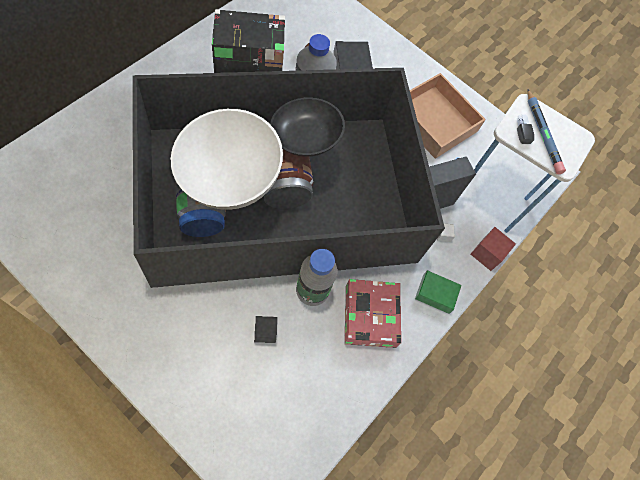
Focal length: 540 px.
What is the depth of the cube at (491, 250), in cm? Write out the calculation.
Real size: about 5.3 cm
Opposite edges: (481, 263), (505, 235)
Apparent size = sqrt((505 - 481)^2 + (263 - 235)^2) = 37 px
Depth = focal length * real size / apparent size = 540 * 5.3 / 37 = 77.4 cm
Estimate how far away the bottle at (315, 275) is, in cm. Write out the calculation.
Real size: about 4.4 cm
Opposite edges: (300, 270), (333, 283)
Apparent size = sqrt((333 - 300)^2 + (283 - 270)^2) = 35 px
Depth = focal length * real size / apparent size = 540 * 4.4 / 35 = 67.9 cm
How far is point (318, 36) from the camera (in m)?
0.774
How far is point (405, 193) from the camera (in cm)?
80.1
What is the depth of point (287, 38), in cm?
93.4
